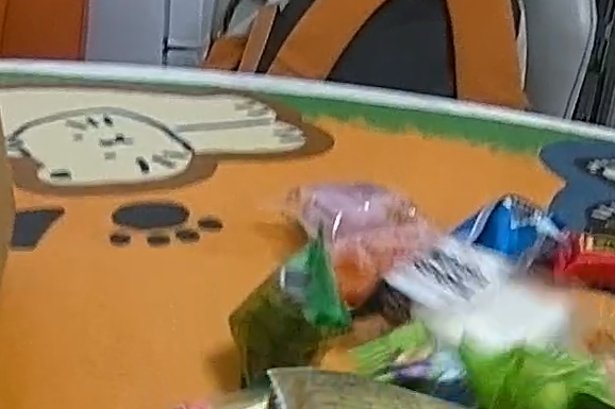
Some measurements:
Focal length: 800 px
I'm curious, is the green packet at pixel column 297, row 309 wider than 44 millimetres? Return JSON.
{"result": false}

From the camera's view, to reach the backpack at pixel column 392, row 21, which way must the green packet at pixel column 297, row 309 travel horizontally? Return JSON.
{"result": "right"}

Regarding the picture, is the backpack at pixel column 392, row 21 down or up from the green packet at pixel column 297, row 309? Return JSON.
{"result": "up"}

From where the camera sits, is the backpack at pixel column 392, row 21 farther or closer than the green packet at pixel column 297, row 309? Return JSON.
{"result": "farther"}

